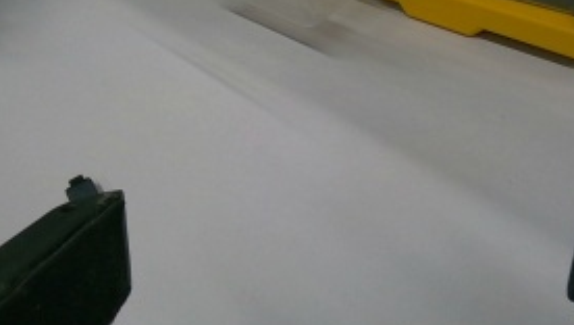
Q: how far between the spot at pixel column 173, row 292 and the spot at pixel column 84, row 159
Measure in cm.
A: 11.4
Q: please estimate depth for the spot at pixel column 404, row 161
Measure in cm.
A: 22.2
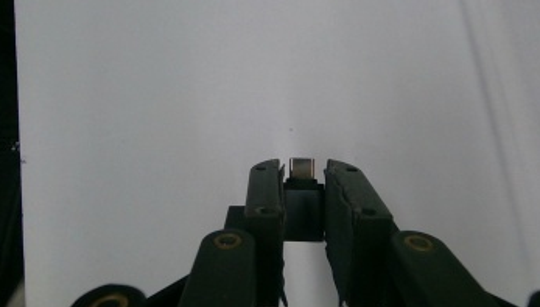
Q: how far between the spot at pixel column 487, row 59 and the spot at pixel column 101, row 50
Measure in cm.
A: 18.7
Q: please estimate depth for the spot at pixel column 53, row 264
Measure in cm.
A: 15.4
